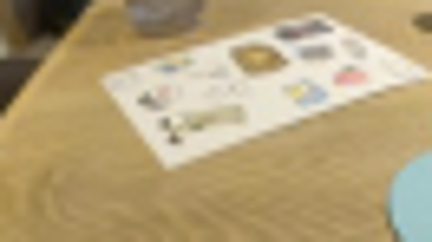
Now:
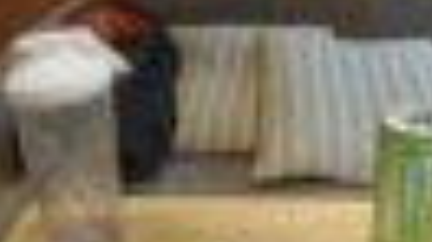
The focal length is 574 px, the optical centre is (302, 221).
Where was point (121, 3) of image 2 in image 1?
out of view
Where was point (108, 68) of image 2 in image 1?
out of view
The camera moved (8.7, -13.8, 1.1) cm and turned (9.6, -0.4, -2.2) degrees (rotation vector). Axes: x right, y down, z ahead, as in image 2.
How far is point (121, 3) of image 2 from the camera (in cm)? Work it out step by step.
In image 1: out of view, so can't triangulate
Depth ≈ 145.6 cm
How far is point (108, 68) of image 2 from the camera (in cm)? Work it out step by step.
In image 1: out of view, so can't triangulate
Depth ≈ 43.6 cm
